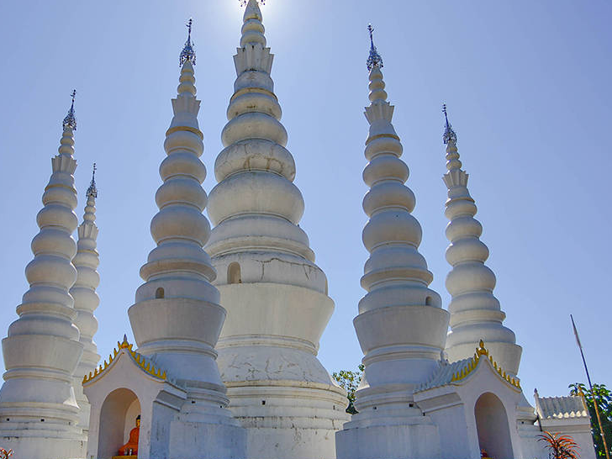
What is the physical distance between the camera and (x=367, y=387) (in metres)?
15.4

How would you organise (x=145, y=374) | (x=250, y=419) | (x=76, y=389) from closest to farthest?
(x=145, y=374), (x=250, y=419), (x=76, y=389)

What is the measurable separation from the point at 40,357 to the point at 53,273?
2.59 metres

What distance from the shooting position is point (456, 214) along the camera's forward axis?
22.0 meters

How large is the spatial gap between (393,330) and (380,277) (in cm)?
156

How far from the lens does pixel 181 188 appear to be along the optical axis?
1686 cm

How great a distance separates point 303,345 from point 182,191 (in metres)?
5.69

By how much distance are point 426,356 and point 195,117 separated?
9.23 m

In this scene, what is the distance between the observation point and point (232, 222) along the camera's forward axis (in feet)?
65.7

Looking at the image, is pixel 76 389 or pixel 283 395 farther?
pixel 76 389

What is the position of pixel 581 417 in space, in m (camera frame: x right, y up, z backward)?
(7.51, -5.18, -18.66)

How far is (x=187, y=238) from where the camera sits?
16.3 meters

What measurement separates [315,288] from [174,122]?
6.43 metres

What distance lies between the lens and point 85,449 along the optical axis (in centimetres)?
1771

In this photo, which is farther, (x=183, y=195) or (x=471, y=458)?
(x=183, y=195)

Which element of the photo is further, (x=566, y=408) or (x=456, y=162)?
(x=456, y=162)

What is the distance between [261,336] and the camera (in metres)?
18.1

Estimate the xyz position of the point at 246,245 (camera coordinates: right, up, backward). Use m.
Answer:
(-1.80, -0.49, -19.40)

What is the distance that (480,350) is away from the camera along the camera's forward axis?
45.8 feet

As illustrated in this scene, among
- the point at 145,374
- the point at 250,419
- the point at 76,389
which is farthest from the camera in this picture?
the point at 76,389

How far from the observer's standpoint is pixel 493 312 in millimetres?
20256

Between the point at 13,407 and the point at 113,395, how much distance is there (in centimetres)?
488

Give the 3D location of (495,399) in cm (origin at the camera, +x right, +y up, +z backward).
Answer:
(399, -362, -1420)
